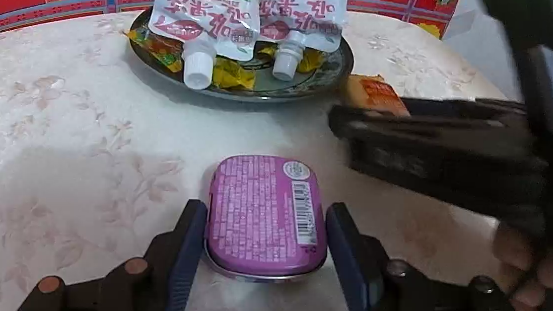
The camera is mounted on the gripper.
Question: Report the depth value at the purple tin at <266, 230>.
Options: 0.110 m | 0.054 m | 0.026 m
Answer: 0.110 m

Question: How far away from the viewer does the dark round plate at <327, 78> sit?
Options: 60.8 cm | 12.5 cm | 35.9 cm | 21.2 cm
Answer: 21.2 cm

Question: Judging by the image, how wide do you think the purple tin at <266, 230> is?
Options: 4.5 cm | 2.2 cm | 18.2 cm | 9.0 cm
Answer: 4.5 cm

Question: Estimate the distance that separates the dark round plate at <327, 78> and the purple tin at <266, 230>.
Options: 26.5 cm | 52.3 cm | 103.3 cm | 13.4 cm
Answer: 13.4 cm

